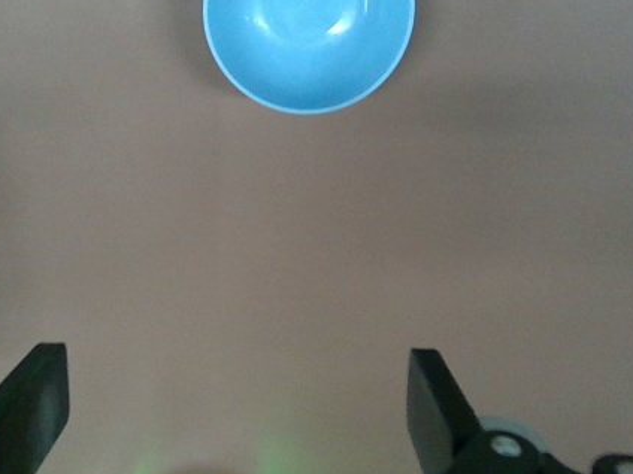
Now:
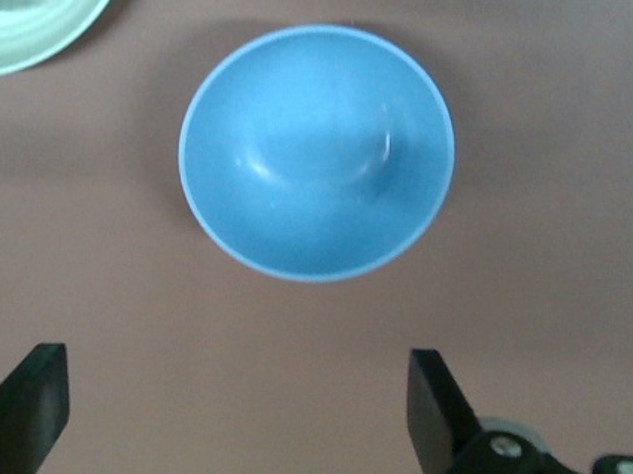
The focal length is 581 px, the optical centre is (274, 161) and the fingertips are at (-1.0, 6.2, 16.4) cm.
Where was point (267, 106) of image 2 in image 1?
out of view
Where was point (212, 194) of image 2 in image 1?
[229, 46]
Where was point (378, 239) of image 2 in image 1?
[359, 79]
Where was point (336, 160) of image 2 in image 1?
[325, 14]
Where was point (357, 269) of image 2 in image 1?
[343, 98]
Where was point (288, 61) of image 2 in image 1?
out of view
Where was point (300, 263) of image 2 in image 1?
[300, 100]
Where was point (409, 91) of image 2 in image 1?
out of view
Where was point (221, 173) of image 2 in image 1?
[235, 28]
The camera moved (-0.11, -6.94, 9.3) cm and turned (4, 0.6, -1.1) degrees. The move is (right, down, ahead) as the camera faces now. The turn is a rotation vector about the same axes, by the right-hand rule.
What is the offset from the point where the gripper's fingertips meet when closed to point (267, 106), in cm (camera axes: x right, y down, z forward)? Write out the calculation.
Same point in image 1: out of view, so can't triangulate
Depth by eye ≈ 32.1 cm
Right of the camera = (x − centre x) × depth ÷ focal length = (267 − 274) × 32.1 ÷ 581 = -0.4 cm
Down from the camera = (y − centre y) × depth ÷ focal length = (106 − 161) × 32.1 ÷ 581 = -3.0 cm
From the fingertips = (right, down, depth) − fingertips = (-0.4, -3.0, 32.1) − (-1.0, 6.2, 16.4) = (0.6, -9.2, 15.7) cm
Would the fingertips close on that exact spot? no
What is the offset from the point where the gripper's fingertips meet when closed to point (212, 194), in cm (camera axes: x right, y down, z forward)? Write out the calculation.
Same point in image 1: (229, 46)
Lens distortion: small
Corrected for the turn = (229, 46) rotated by (-4, -0.6, 1.1) degrees = (225, 87)
Shift in y = 87 − 194 = -107 px
Pixels from centre = 87 − 161 = -74 px
Depth = (focal length × move down − pixels from centre × move ahead) ÷ shift = (581 × (-6.94) − (-74) × 9.3) ÷ (-107) = (-4032.14 − (-688.2)) ÷ (-107) = -3343.94 ÷ (-107) = 31.3 cm
Right of the camera = (x − centre x) × depth ÷ focal length = (212 − 274) × 31.3 ÷ 581 = -3.3 cm
Down from the camera = (y − centre y) × depth ÷ focal length = (194 − 161) × 31.3 ÷ 581 = 1.8 cm
From the fingertips = (right, down, depth) − fingertips = (-3.3, 1.8, 31.3) − (-1.0, 6.2, 16.4) = (-2.3, -4.4, 14.9) cm
Would the fingertips close on that exact spot? no
